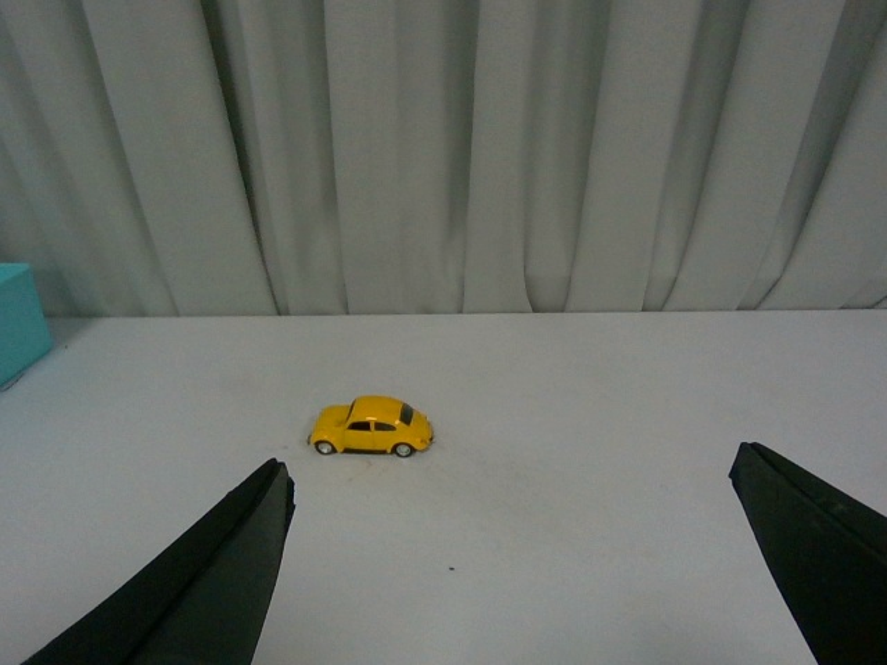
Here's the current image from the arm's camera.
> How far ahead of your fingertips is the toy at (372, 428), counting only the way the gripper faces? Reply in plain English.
Moving straight along its axis, the tool tip reaches the level of the toy at (372, 428) after 286 mm.
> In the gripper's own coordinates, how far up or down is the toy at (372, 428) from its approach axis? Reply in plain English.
The up/down move of the end effector in its own frame that lines it up with the toy at (372, 428) is 226 mm down.
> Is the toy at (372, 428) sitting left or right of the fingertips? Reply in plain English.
The lateral correction needed for the toy at (372, 428) is to the left.
